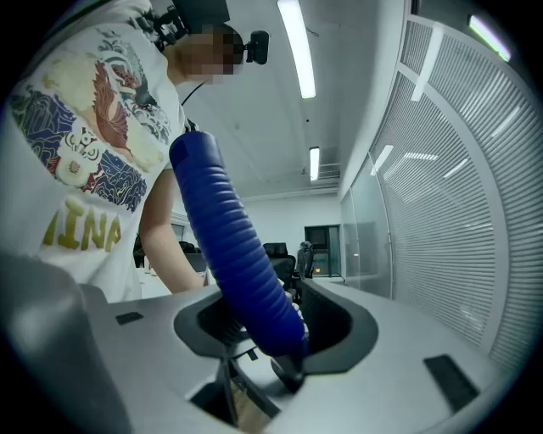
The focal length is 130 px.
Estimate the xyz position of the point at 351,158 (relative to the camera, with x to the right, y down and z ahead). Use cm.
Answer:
(185.5, -141.7, 263.7)

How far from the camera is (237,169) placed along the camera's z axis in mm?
4059

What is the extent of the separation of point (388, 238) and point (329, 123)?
261.5 cm

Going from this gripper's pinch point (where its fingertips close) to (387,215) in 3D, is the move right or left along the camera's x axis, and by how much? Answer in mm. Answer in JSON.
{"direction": "right", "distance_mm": 1514}

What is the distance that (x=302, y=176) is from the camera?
4.354 meters

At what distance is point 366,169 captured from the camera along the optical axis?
6.443 ft

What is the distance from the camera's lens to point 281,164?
3774 mm

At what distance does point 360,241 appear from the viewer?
2.426m

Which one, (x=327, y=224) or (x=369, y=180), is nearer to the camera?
(x=369, y=180)

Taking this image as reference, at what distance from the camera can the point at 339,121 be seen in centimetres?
226.7

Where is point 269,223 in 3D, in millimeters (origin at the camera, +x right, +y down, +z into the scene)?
(-182, 234, 4616)

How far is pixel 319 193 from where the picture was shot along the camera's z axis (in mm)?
4171

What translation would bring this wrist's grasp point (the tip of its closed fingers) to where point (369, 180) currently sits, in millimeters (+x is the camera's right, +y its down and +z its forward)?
(1663, -682, 1777)

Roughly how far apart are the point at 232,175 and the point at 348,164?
3.769 metres

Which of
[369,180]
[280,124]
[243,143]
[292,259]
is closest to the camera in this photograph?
[292,259]

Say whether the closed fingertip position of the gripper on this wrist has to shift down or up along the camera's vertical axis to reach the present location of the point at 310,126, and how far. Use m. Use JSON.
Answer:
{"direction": "up", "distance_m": 2.114}

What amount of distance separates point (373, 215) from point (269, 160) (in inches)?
120.66

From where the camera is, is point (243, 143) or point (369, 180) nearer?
point (369, 180)

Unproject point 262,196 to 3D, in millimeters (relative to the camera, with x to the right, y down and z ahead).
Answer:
(-442, -779, 4728)

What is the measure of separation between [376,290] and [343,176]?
10.290ft

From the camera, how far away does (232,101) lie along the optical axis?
1.908m

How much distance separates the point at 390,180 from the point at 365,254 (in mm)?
1485

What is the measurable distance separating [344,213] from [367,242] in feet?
6.521

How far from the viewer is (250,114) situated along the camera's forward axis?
2223 mm

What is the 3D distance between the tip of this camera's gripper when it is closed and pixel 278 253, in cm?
150.2

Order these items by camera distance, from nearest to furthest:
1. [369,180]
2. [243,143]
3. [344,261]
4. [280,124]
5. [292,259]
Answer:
[292,259], [369,180], [280,124], [243,143], [344,261]
